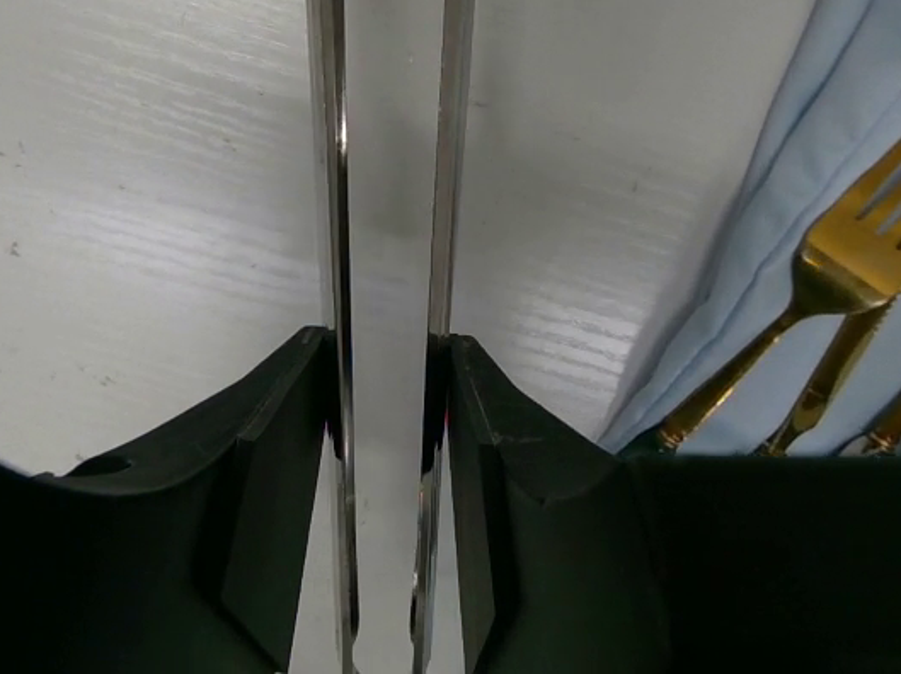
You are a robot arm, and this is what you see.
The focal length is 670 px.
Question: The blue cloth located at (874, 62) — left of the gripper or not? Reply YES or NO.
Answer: NO.

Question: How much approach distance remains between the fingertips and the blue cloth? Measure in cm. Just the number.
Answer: 4.7

